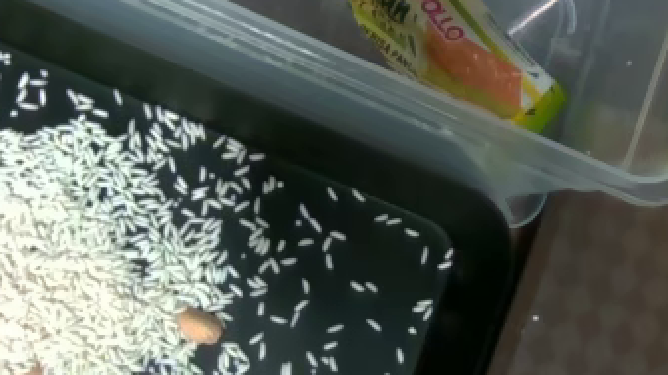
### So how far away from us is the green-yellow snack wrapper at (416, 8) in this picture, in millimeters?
255 millimeters.

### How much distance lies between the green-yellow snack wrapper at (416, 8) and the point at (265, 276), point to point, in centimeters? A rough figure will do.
My estimate is 12 centimeters.

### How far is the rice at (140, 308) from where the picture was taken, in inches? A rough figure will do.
Approximately 10 inches.

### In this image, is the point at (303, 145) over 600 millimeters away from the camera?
No.

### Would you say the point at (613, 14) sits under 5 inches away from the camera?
No.

